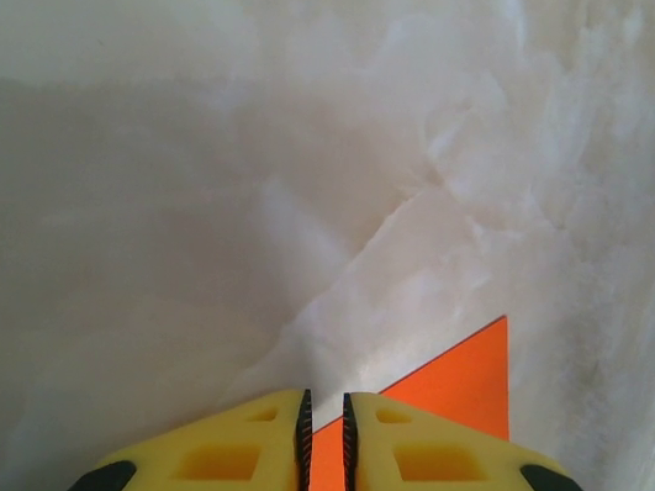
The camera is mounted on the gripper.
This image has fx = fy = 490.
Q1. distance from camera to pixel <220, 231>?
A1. The depth is 8.0 centimeters.

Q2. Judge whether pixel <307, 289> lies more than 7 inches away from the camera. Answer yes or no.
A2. No.

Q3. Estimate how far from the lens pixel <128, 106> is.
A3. 6.8 centimeters.

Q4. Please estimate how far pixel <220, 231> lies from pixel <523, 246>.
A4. Looks like 9.8 centimeters.

